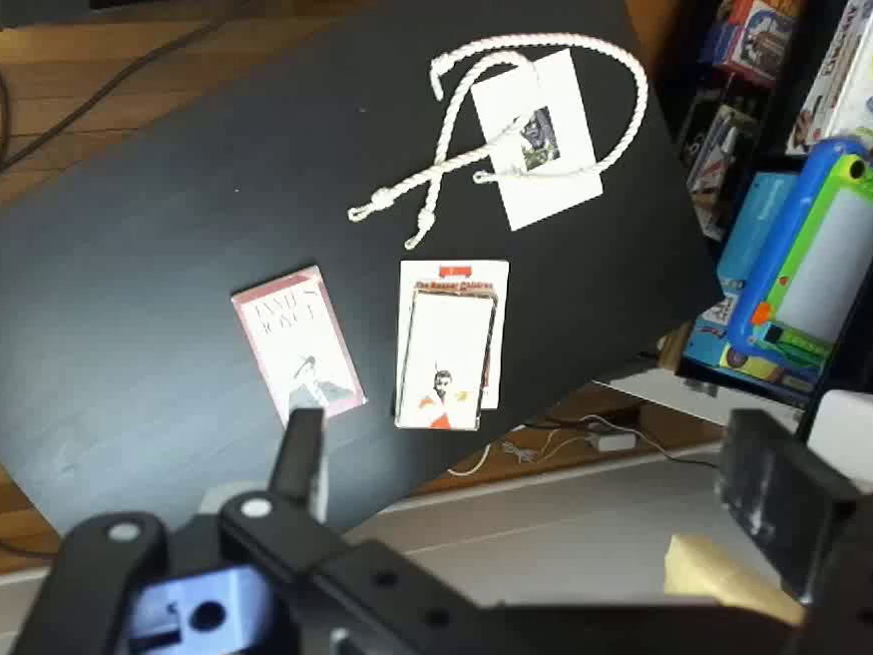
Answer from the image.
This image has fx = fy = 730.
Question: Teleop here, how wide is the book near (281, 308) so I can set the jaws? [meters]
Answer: around 0.108 m

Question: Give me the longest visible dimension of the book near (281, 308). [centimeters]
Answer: around 16.6 cm

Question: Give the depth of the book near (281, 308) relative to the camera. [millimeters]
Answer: around 863 mm

